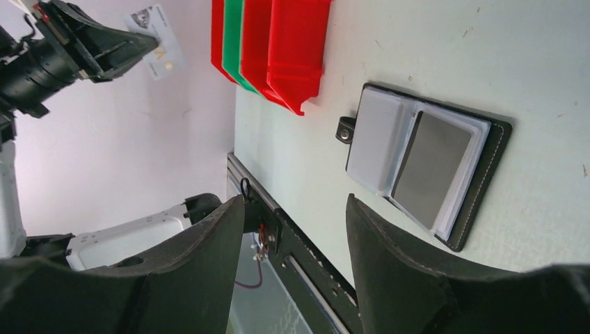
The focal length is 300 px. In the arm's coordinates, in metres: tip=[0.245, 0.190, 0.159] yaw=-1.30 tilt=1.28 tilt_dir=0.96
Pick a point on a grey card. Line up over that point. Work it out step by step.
Grey card: at (439, 140)
Spot straight below the gripper: (475, 185)
Error right in the picture ~ -0.028 m
Error up in the picture ~ 0.033 m
Picture right, in the arm's axes = (cos(yaw), sin(yaw)) = (cos(-1.30), sin(-1.30)) = (0.267, -0.964)
Picture up, in the arm's axes = (-sin(yaw), cos(yaw)) = (0.964, 0.267)
Move = error right * picture right + error up * picture up = -0.028 * (0.267, -0.964) + 0.033 * (0.964, 0.267) = (0.024, 0.036) m
New position = tip + move = (0.245, 0.190) + (0.024, 0.036) = (0.269, 0.226) m
Length of the move = sqrt(0.024**2 + 0.036**2) = 0.043 m
Lined up to begin with (within 0.02 m)? 0.043 >= 0.02, so no
